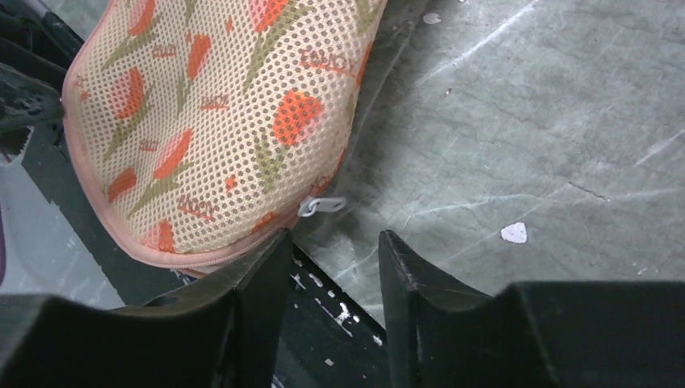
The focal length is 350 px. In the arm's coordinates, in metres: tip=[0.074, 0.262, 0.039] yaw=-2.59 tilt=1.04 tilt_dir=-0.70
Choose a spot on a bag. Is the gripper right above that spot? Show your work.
Bag: at (212, 84)
Where the gripper would land: (364, 234)
Gap right in the image ≈ -0.045 m
Gap up in the image ≈ 0.066 m
Image right, in the arm's axes = (cos(yaw), sin(yaw)) = (cos(-2.59), sin(-2.59)) = (-0.852, -0.524)
Image up, in the arm's axes = (-sin(yaw), cos(yaw)) = (0.524, -0.852)
Move = gap right × image right + gap up × image up = -0.045 × (-0.852, -0.524) + 0.066 × (0.524, -0.852) = (0.073, -0.033) m
Goal = tip + move = (0.074, 0.262) + (0.073, -0.033) = (0.147, 0.229) m
Length of the move = √(0.073² + (-0.033)²) = 0.080 m
Lined up (within 0.02 m)? 0.080 ≥ 0.02, so no
